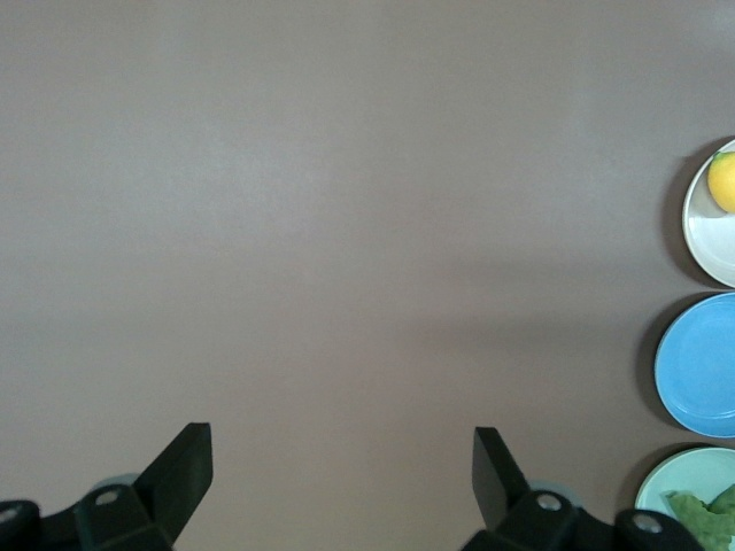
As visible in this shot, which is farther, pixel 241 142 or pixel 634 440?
pixel 634 440

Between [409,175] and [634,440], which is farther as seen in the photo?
[634,440]

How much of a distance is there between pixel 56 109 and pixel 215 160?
8.14 inches

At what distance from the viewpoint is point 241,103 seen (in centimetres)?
55.2

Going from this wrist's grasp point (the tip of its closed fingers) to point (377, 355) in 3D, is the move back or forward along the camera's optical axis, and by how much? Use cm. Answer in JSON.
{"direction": "forward", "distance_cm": 42.8}

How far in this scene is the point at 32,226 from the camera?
1.874 feet

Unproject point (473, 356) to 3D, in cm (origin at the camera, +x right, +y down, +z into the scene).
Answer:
(13.7, 10.1, 59.2)

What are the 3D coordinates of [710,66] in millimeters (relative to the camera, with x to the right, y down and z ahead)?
(419, -265, 547)

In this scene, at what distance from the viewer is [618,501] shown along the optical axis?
24.30 inches

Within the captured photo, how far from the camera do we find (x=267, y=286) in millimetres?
581

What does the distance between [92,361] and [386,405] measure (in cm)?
40.0

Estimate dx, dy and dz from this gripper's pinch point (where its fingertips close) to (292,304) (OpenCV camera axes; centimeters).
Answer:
(-9.3, -3.0, 42.0)

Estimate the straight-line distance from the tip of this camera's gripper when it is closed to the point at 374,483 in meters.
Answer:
0.502

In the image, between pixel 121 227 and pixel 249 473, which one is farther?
pixel 249 473

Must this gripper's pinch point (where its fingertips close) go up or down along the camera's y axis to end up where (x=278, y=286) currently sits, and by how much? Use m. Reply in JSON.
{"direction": "up", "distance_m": 0.054}

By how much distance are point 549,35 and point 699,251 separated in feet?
1.090

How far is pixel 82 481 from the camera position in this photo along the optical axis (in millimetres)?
615

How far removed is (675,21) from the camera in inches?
21.27

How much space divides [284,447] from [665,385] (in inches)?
20.43

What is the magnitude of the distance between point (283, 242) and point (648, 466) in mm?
585

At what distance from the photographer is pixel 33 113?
1.817 feet

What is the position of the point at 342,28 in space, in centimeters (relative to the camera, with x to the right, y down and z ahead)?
(-3.5, -30.9, 54.1)

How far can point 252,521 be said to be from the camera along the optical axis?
622 millimetres

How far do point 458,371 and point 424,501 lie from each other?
0.193 meters

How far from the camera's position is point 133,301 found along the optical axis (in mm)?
584
